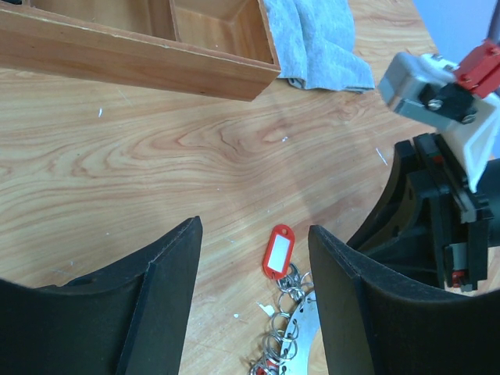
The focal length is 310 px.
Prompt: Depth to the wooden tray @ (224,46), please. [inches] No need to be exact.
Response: approx. 11in

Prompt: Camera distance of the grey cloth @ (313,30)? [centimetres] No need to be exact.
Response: approx. 34cm

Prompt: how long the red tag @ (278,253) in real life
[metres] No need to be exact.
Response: approx. 0.05m

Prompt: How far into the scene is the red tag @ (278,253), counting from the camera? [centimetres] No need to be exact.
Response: approx. 25cm

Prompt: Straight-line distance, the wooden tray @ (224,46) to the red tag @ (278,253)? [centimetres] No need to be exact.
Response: approx. 20cm

